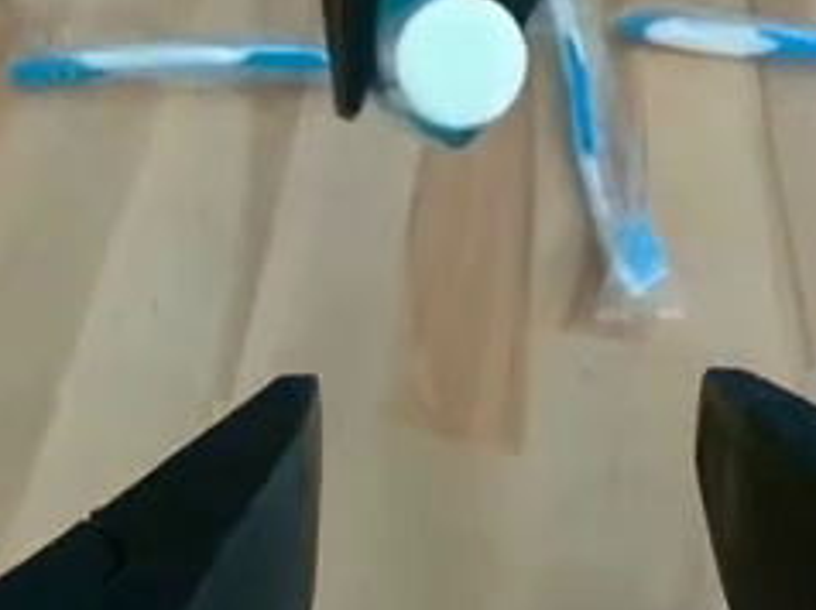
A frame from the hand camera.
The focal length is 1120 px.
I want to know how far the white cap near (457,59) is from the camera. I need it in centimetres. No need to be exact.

19 cm

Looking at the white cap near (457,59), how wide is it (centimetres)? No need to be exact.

2 cm

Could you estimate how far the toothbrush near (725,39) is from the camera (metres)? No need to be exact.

0.48 m

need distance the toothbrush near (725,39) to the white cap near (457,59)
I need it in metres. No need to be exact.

0.32 m

